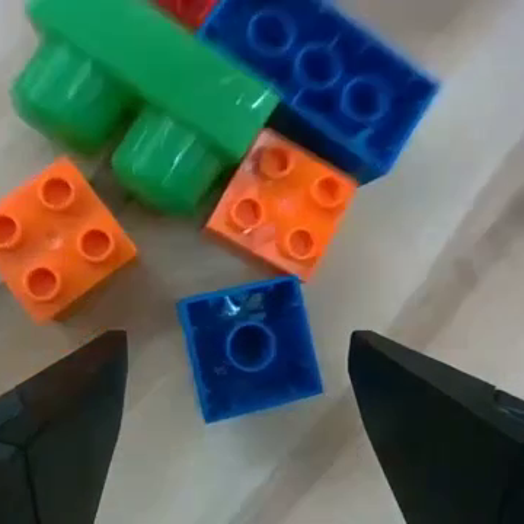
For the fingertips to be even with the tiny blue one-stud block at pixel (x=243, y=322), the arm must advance 1.2 cm.
